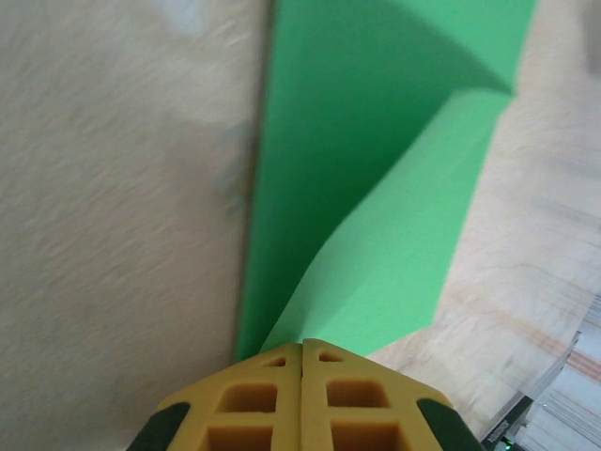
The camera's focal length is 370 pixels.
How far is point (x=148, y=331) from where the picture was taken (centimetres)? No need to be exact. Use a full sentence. By my estimate, point (x=148, y=331) is 7 cm from the camera.
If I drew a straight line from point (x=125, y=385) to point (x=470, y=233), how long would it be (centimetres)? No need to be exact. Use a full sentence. The distance separating point (x=125, y=385) and point (x=470, y=233) is roughly 13 cm.
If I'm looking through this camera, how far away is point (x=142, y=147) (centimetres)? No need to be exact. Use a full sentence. The picture puts point (x=142, y=147) at a depth of 6 cm.
